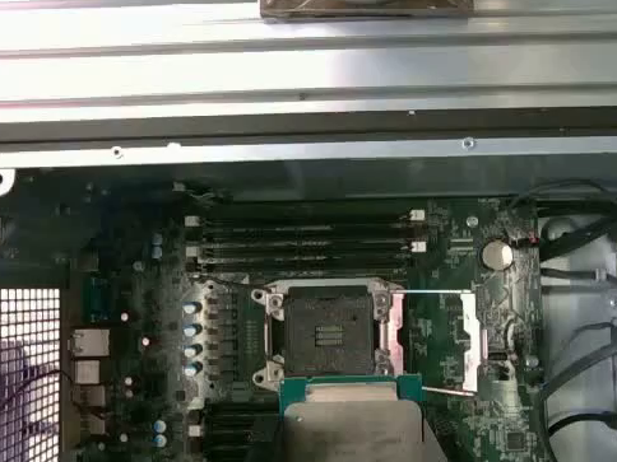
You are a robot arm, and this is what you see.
> Less than 20 cm between the lens and the cpu cover at (x=448, y=341)? Answer yes or no.
no
> Which is closer to where the photo was taken from, point (x=133, y=33) or point (x=56, y=315)?
Point (x=56, y=315) is closest.
> Find the distance between point (x=603, y=8) and the camera. A rough figure will do.
It's about 38 cm away.
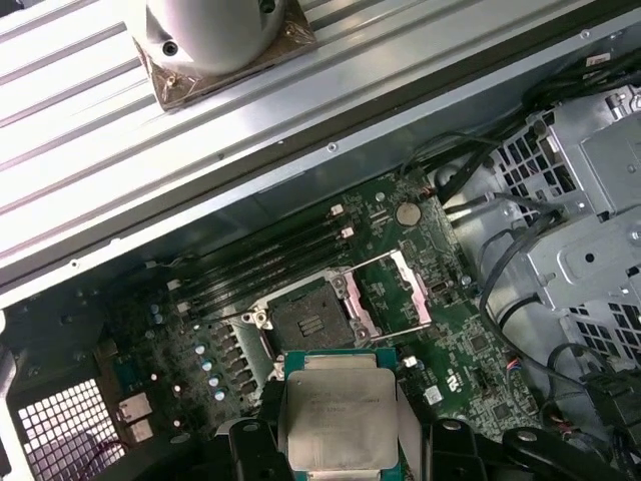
> Less than 19 cm between the lens and point (x=235, y=45)? Answer yes or no.
no
> Which is closer to where the photo was taken from, point (x=351, y=453) or the swung-open cpu cover at (x=416, y=289)?
Point (x=351, y=453) is closest.
> Find the distance between point (x=232, y=56) and the camera. A rough figure will do.
It's about 35 cm away.
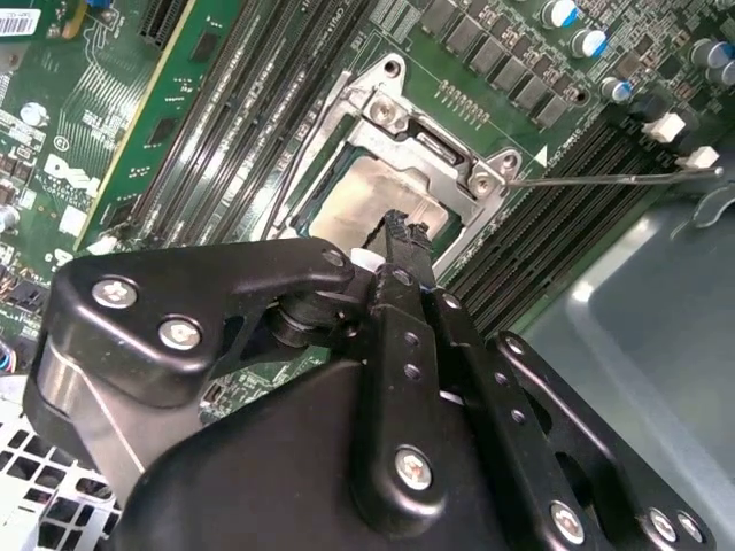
> Less than 11 cm between the lens and point (x=248, y=389)? Answer yes or no.
no
> Find the distance between the thin metal locking lever at (x=610, y=179) and the camera. A rough figure will do.
It's about 17 cm away.
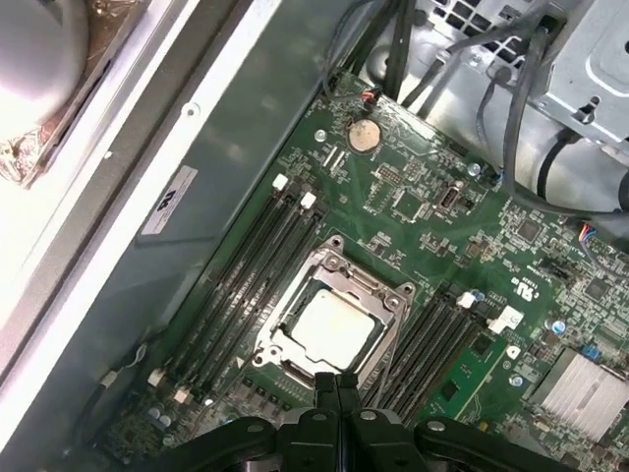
> Less than 20 cm between the lens and the cpu cover at (x=390, y=296)? Answer yes or no.
no
> Find the distance between point (x=55, y=74) and the camera. A rough figure will do.
It's about 26 cm away.
